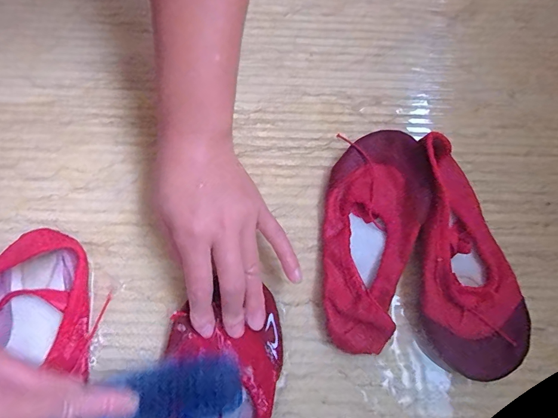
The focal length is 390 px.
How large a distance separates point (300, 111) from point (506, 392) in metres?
0.276

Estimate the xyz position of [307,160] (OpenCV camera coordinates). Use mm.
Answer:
(25, -42, 336)

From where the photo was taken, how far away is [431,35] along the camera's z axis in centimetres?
37.6

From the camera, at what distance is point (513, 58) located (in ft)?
1.203

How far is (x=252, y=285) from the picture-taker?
0.931 ft

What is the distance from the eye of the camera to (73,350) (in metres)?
0.286

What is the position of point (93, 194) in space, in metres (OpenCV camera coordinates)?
(-0.155, -0.012, 0.327)

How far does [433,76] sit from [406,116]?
52mm

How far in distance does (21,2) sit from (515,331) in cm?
51.9

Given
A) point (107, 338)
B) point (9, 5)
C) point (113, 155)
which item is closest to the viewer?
point (107, 338)

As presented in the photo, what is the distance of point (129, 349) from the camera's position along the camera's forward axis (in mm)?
296

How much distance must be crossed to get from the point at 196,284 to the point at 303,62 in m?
0.225

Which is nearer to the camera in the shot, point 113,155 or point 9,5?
point 113,155

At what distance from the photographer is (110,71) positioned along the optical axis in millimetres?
356

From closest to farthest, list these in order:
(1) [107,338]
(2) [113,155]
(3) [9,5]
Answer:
(1) [107,338] < (2) [113,155] < (3) [9,5]

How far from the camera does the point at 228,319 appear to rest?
28.0 centimetres

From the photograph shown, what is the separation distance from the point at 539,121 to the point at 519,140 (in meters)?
0.027

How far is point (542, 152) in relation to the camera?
1.108ft

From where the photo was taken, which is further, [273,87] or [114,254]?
[273,87]

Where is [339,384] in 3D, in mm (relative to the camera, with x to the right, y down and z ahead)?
(45, 131, 293)

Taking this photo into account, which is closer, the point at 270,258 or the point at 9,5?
the point at 270,258

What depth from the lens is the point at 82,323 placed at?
11.57 inches

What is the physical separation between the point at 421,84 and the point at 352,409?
285mm
